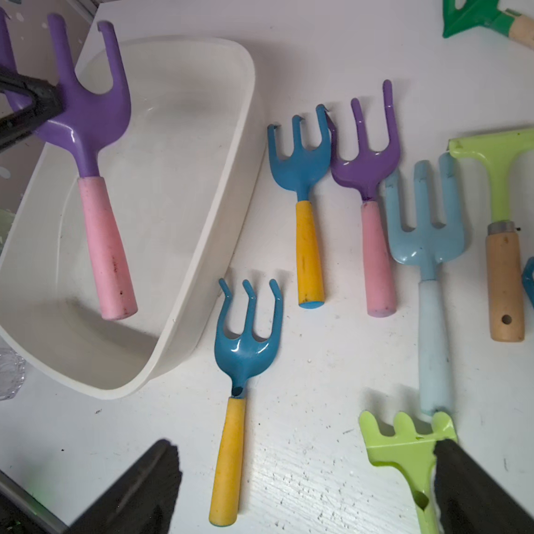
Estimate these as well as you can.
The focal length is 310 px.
Q: How far from the tips of my gripper is the pink handle at [118, 305]?
A: roughly 15.7 cm
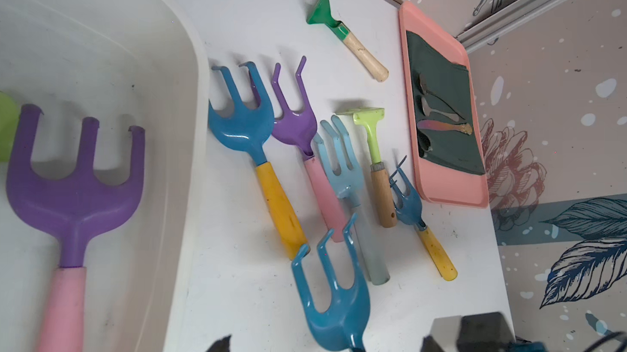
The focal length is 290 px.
Q: How far from the tips of my gripper is the blue fork at [345, 180]?
A: roughly 28.9 cm
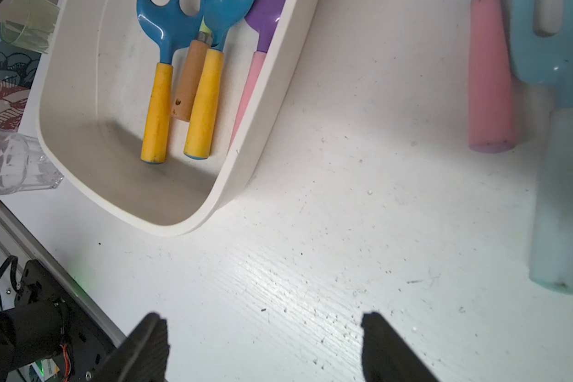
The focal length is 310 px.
Q: How far from the tips of my gripper is the yellow handle at [158, 105]?
A: roughly 26.6 cm
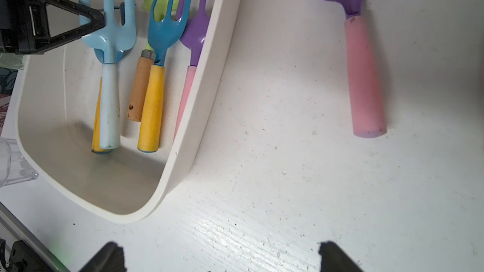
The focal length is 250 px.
Q: How far from the tips of my gripper is the yellow handle at [149, 133]?
A: roughly 22.8 cm
